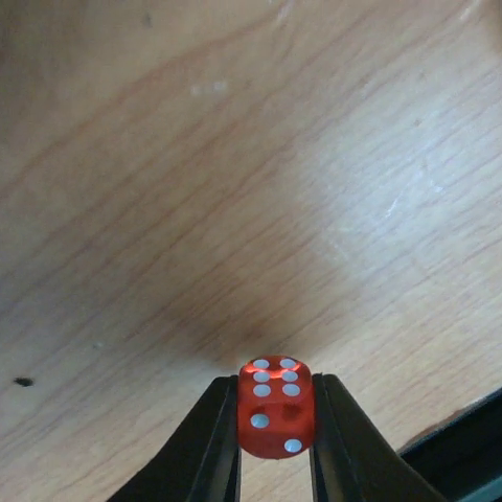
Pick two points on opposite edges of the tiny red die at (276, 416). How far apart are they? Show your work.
Actual span ≈ 2.2 cm
Edges: (276, 356), (276, 459)
Span in pixels = 459 − 356 = 103 px
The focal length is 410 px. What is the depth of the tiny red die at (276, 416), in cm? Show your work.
Distance = focal length × actual span ÷ span in pixels = 410 × 2.2 ÷ 103 = 8.8 cm
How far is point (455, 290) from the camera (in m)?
0.105
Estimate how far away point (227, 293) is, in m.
0.098
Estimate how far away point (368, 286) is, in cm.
10.2
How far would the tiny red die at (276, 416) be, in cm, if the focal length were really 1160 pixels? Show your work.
Distance = focal length × actual span ÷ span in pixels = 1160 × 2.2 ÷ 103 = 24.8 cm
